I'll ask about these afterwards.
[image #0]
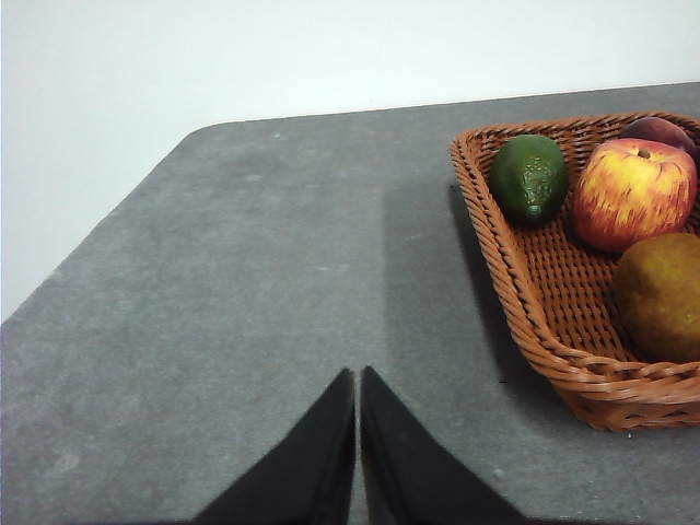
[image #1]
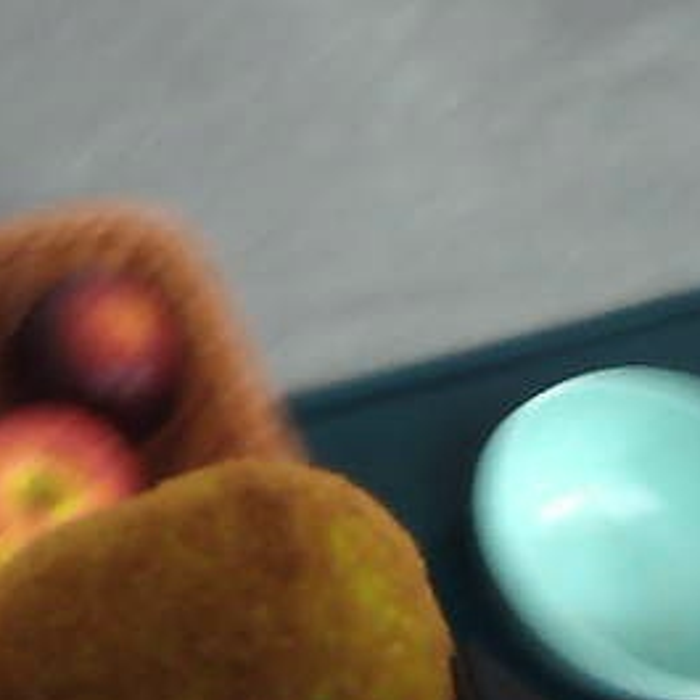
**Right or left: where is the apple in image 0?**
right

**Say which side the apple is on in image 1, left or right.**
left

